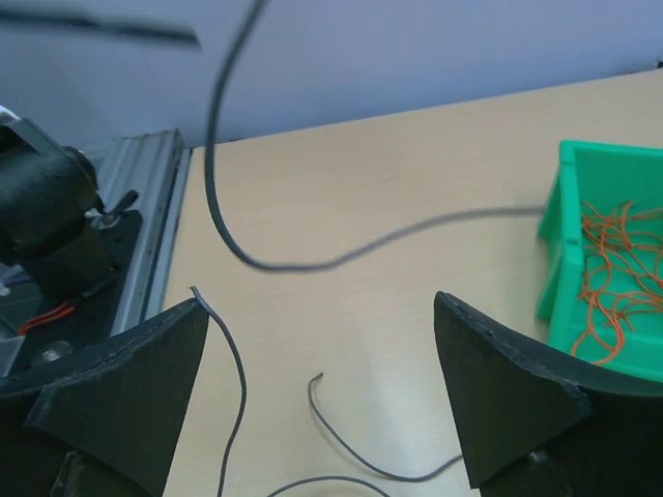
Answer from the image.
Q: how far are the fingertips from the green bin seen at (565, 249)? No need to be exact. The fingertips are 7 inches from the green bin seen at (565, 249).
